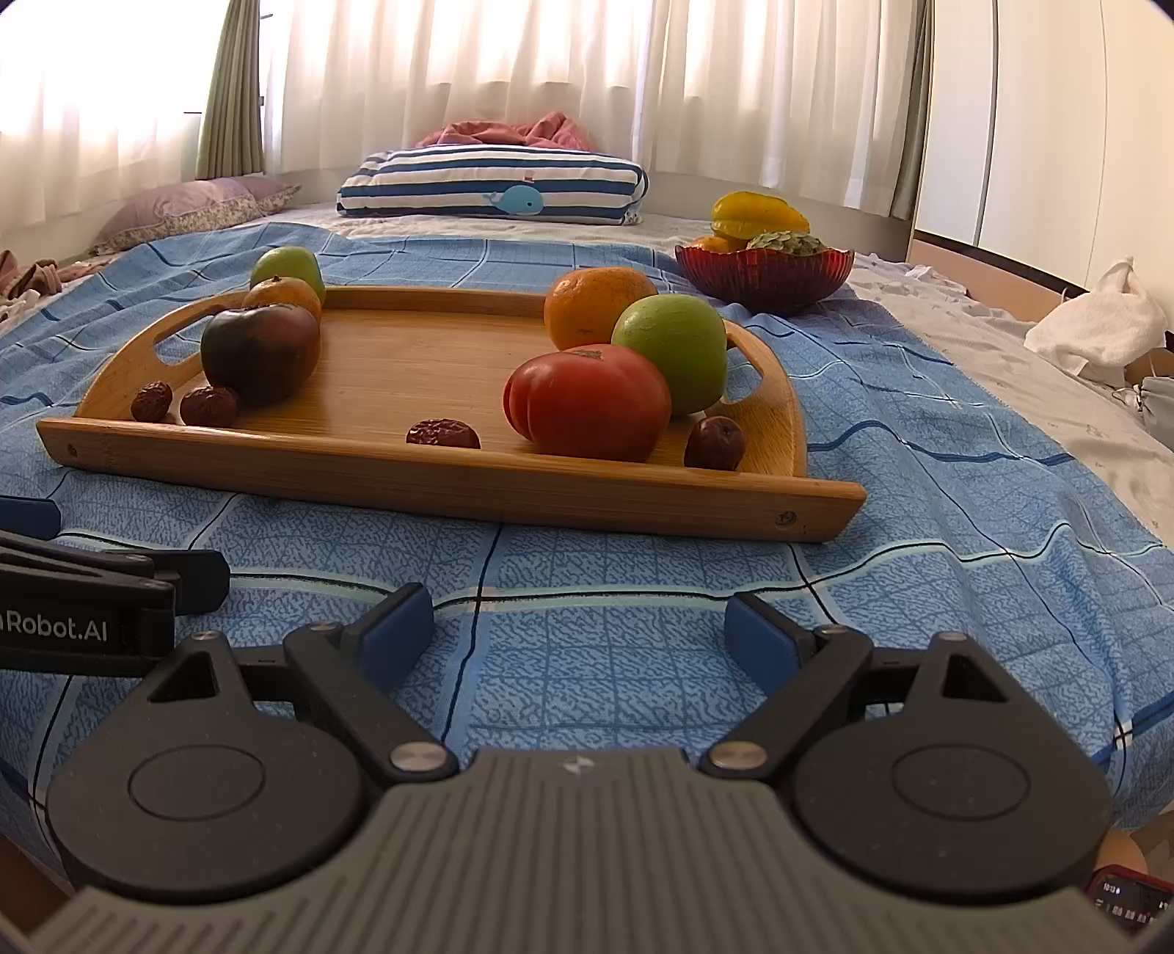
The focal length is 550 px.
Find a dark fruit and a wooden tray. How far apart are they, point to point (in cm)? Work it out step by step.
Dark fruit: at (715, 445), depth ≈ 18.9 cm
Wooden tray: at (405, 356), depth ≈ 30.5 cm
Offset in the image plane ≈ 16.0 cm
Depth offset = 30.5 - 18.9 = 11.6 cm
Distance = √(offset in the image plane² + depth offset²) = √(16.0² + 11.6²) = 19.8 cm
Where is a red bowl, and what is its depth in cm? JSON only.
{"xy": [764, 279], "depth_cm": 52.8}
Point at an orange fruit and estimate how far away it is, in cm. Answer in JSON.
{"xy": [275, 289], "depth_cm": 27.2}
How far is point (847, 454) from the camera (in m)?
0.25
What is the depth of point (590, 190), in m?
1.06
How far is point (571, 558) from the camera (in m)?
0.17
